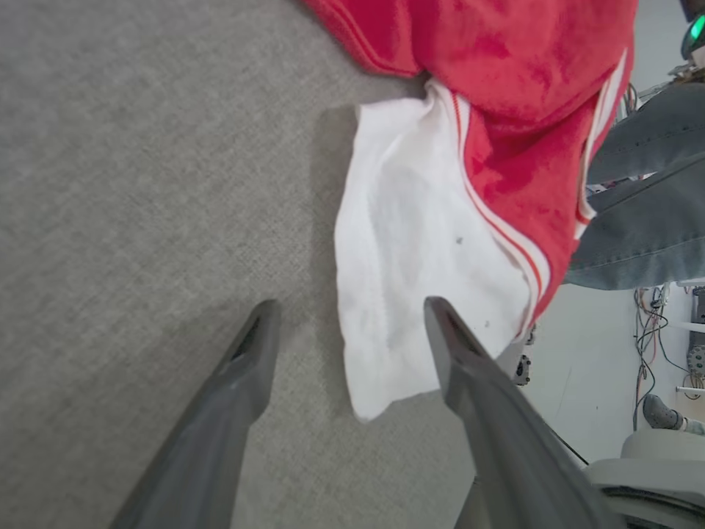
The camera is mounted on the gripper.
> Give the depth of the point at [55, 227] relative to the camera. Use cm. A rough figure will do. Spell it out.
Eight centimetres.
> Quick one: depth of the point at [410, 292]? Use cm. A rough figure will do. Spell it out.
Fifteen centimetres.
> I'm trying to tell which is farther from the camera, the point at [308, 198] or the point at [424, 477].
The point at [424, 477].
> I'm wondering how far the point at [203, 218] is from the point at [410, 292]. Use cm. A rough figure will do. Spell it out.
Eight centimetres.
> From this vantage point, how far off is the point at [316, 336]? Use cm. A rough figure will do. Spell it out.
Thirteen centimetres.
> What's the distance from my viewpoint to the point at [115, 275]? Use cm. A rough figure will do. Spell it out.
Nine centimetres.
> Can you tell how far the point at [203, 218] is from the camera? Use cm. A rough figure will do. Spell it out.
Ten centimetres.
